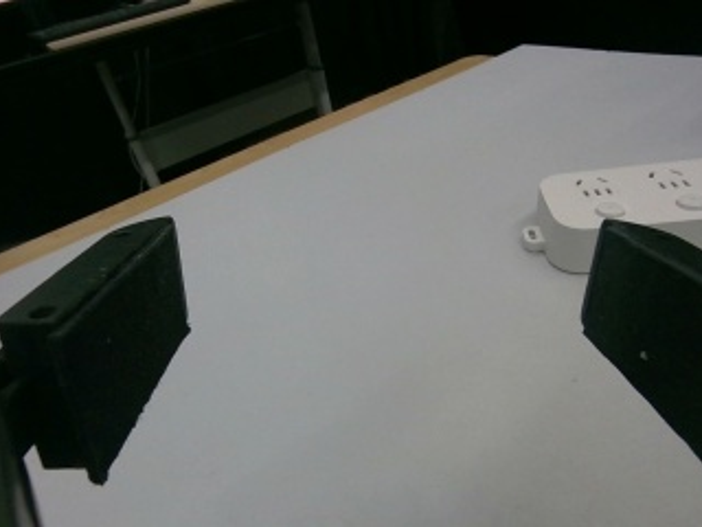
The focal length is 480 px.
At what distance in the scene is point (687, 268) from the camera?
73mm

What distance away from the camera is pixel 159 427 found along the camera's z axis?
0.808 feet

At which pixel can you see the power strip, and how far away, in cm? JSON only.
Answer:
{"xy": [685, 203], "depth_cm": 26.1}

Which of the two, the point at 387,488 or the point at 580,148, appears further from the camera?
the point at 580,148

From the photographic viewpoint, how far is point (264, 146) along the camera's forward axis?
0.600 meters

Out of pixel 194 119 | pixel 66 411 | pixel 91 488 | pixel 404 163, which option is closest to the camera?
pixel 66 411

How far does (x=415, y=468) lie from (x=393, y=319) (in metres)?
0.095

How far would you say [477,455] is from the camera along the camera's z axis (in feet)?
0.657

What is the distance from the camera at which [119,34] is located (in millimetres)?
1203

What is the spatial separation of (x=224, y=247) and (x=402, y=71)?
6.231 feet

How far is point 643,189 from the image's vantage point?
0.281 meters

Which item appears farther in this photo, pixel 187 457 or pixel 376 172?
pixel 376 172

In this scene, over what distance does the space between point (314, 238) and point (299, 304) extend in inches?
3.11

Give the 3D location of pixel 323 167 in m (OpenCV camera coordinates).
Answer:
(-0.028, -0.096, 0.481)

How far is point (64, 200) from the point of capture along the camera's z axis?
189.3cm

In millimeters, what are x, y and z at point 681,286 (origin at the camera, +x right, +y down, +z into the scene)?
(51, 4, 73)

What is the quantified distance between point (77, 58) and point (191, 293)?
1.158 metres

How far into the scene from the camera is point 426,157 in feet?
1.487
